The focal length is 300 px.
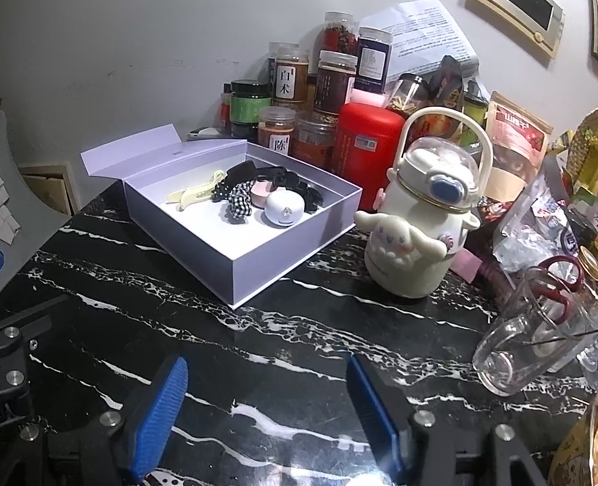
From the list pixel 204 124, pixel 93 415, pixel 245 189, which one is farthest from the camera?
pixel 204 124

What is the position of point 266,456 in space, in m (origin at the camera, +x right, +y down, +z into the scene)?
(-0.019, 0.148, 0.167)

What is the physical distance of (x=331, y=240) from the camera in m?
0.38

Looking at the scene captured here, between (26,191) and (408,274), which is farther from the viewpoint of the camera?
(26,191)

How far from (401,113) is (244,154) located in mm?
266

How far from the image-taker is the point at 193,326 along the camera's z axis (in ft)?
0.81

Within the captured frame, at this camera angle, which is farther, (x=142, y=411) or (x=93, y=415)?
(x=93, y=415)

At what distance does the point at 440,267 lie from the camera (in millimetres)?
273

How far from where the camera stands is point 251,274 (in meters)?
0.27

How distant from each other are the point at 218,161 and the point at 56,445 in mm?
451

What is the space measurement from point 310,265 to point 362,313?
0.273 ft

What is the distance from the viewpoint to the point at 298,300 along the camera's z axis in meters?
0.29

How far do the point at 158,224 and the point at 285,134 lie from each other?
0.829 ft

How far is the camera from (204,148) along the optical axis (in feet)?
1.46

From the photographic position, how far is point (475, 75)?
440 mm

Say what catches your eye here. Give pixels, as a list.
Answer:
- clear glass cup [530,337]

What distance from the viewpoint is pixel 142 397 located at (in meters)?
0.07

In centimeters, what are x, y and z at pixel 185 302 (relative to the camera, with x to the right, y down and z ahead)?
(-10.9, 5.7, 26.7)
